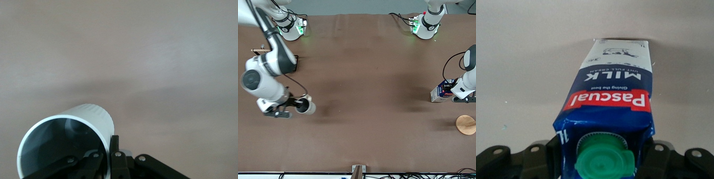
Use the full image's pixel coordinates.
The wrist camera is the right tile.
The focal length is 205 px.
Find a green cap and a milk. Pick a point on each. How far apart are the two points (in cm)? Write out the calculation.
Green cap: at (605, 163), depth ≈ 11.7 cm
Milk: at (612, 94), depth ≈ 14.2 cm
Offset across the image ≈ 3.6 cm
Depth offset = 14.2 - 11.7 = 2.5 cm
Distance = √(offset across the image² + depth offset²) = √(3.6² + 2.5²) = 4.4 cm
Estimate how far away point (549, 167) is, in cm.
9.2
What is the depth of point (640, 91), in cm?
14.8
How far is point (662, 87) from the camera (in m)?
0.337
